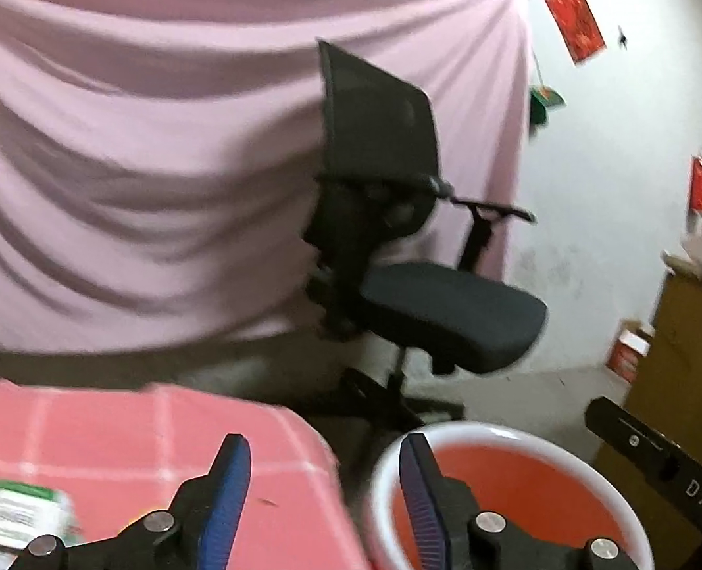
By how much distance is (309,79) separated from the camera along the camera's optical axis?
0.94 meters

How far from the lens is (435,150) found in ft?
3.38

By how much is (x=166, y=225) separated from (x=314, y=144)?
40.7 centimetres

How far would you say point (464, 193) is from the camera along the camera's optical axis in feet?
3.91

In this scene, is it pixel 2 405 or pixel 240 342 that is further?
pixel 240 342

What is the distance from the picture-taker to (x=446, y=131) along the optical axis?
1104 millimetres

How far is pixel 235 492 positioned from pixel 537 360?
6.107 ft

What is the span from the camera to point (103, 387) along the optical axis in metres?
0.94

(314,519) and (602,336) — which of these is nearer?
(314,519)

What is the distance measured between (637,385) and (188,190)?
1116 millimetres

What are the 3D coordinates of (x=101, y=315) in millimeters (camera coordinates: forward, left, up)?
(841, 599, -56)

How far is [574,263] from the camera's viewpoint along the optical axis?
158.5cm

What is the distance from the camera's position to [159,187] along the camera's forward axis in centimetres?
82.7

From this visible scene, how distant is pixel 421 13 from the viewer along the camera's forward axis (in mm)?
976

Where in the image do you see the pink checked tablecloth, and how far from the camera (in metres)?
(89, 445), 0.228 metres

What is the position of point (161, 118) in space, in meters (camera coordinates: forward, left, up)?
(0.806, 0.424, 0.402)

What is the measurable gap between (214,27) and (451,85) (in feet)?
2.20

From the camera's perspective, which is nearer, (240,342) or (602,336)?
(240,342)
